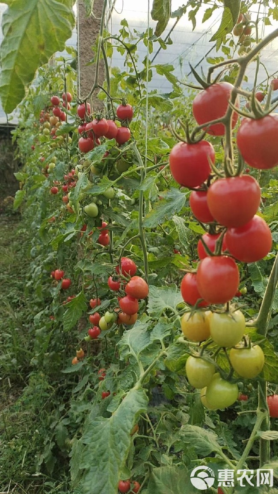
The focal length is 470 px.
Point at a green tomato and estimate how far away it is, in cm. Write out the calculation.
Pixel: (220, 392)
Endpoints: (217, 409), (223, 379)
Size in the image = √((223 − 217)² + (409 − 379)²) = 31 px
Real size ≈ 2.4 cm
Depth = focal length × real size ÷ size in the image = 470 × 2.4 ÷ 31 = 36.4 cm
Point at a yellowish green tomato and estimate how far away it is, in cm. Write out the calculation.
Pixel: (227, 328)
Endpoints: (211, 336), (244, 317)
Size in the image = √((244 − 211)² + (336 − 317)²) = 38 px
Real size ≈ 2.7 cm
Depth = focal length × real size ÷ size in the image = 470 × 2.7 ÷ 38 = 33.4 cm
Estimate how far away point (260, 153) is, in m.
0.311
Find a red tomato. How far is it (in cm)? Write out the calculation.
Pixel: (214, 107)
Endpoints: (208, 133), (218, 82)
Size in the image = √((218 − 208)² + (133 − 82)²) = 52 px
Real size ≈ 3.8 cm
Depth = focal length × real size ÷ size in the image = 470 × 3.8 ÷ 52 = 34.3 cm
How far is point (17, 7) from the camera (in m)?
0.266
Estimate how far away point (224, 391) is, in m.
0.369
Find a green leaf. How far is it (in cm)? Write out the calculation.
Pixel: (200, 439)
Endpoints: (181, 427), (220, 451)
Size in the image = √((220 − 181)² + (451 − 427)²) = 46 px
Real size ≈ 4.4 cm
Depth = focal length × real size ÷ size in the image = 470 × 4.4 ÷ 46 = 45.0 cm
